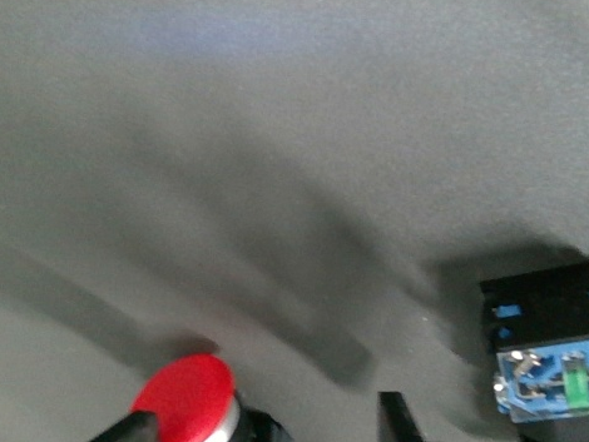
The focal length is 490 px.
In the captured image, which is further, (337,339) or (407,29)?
(337,339)

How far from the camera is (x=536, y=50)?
0.10 metres

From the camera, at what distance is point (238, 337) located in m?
0.16

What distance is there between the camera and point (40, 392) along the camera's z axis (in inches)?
7.49

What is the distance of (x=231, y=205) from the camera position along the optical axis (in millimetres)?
135

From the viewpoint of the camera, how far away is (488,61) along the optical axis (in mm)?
107

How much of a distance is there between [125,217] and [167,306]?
0.108ft

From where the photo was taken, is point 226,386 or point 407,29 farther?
point 226,386

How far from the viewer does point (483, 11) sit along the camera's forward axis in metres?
0.10

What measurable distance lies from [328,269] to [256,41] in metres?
0.06

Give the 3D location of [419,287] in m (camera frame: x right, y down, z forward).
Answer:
(0.036, 0.019, 0.138)

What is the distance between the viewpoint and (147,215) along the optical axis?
0.462 feet

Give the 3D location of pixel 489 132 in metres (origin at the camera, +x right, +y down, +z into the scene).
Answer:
(0.046, -0.021, 0.114)

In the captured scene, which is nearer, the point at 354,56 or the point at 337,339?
the point at 354,56

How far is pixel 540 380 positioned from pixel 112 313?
0.13 metres

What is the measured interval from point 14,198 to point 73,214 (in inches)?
0.73

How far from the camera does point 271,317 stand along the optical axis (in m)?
0.15

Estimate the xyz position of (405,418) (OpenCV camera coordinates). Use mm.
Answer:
(31, 55, 131)

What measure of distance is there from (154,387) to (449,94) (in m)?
0.12

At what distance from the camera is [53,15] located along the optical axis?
0.385 feet

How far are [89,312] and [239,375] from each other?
56mm
